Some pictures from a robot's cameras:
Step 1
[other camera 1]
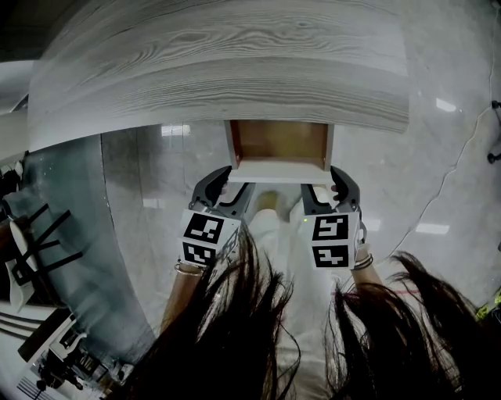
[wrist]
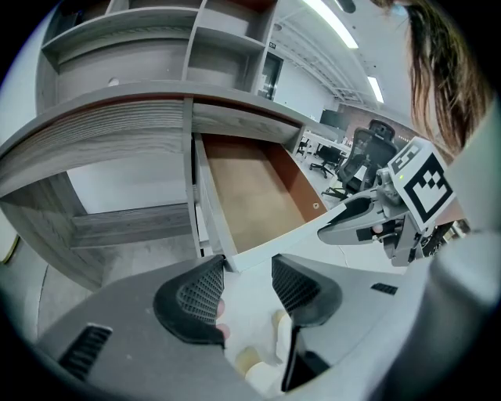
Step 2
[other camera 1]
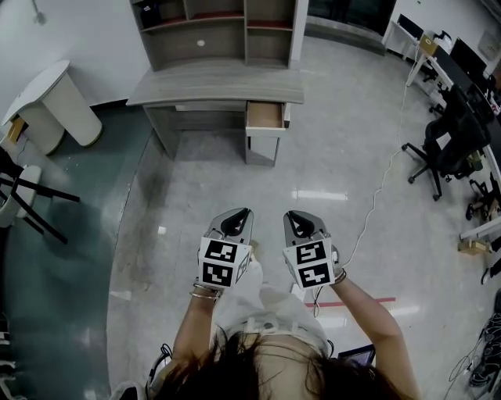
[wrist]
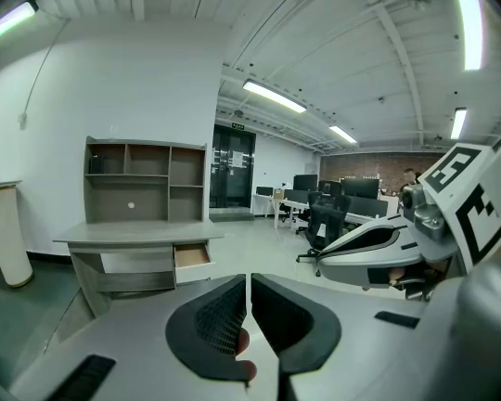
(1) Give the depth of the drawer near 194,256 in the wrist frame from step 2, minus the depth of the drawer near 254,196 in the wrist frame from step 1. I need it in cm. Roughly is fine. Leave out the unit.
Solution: 54
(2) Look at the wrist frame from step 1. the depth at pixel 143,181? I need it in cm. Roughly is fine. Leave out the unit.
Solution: 33
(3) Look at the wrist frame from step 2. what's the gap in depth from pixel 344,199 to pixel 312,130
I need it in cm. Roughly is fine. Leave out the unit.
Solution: 249
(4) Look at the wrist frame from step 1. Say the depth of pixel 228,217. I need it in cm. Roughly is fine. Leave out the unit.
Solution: 17
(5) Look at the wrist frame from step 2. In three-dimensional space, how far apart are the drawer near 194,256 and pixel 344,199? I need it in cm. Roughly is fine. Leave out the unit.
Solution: 155
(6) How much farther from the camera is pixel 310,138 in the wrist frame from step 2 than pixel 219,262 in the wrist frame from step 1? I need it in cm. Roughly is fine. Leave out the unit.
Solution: 447
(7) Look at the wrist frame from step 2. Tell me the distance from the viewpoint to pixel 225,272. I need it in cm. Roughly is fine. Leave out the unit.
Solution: 149
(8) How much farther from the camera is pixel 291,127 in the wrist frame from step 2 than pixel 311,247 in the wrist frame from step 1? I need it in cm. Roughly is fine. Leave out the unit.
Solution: 282
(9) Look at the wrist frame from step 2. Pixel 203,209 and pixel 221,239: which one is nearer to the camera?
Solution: pixel 203,209
